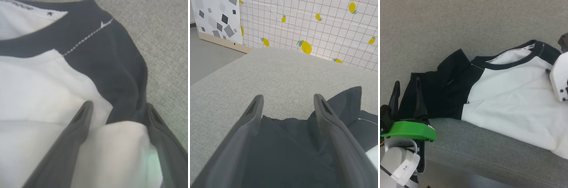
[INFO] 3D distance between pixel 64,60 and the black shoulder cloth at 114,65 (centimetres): 3.9
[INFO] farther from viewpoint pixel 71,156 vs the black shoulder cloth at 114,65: black shoulder cloth at 114,65
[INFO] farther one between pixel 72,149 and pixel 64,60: pixel 64,60
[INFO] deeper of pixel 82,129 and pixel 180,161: pixel 82,129
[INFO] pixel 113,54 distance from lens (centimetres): 9.6
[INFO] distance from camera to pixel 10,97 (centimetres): 10.9
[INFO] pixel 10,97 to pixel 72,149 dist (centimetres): 6.9
